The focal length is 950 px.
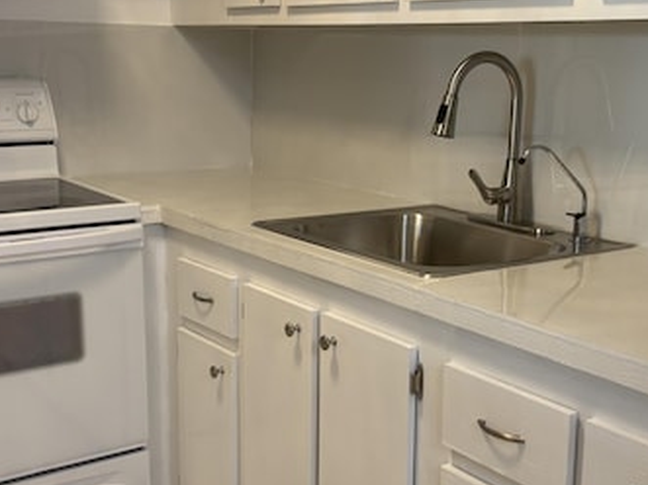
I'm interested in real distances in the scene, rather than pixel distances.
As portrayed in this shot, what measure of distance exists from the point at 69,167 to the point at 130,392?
0.80 meters

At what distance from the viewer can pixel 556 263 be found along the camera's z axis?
68.6 inches

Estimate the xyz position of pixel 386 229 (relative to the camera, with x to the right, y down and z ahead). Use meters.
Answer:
(0.15, -0.03, 2.28)

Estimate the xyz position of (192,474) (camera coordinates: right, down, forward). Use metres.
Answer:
(-0.32, 0.57, 2.35)

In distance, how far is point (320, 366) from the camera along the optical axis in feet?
6.00

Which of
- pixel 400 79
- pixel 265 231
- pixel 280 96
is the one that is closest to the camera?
pixel 265 231

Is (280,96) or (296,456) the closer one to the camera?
(296,456)

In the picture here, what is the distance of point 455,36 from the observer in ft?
7.49

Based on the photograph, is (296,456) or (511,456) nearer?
(511,456)

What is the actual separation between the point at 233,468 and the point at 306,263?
607 millimetres

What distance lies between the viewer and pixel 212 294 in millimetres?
2150

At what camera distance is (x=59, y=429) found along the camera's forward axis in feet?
7.29

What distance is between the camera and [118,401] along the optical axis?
230 cm

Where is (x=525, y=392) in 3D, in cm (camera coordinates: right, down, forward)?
(30, 22, 138)

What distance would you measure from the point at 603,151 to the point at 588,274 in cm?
38

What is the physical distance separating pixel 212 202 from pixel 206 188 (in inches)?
9.5

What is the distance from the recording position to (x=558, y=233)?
2.01 m

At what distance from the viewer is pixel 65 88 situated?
2762 mm

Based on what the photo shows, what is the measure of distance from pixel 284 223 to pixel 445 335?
2.21ft

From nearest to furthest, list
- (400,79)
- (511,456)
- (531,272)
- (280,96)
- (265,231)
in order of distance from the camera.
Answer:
(511,456)
(531,272)
(265,231)
(400,79)
(280,96)

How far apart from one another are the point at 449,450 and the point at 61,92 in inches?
67.5

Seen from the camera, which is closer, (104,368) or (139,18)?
(104,368)

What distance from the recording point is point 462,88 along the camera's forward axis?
2260mm
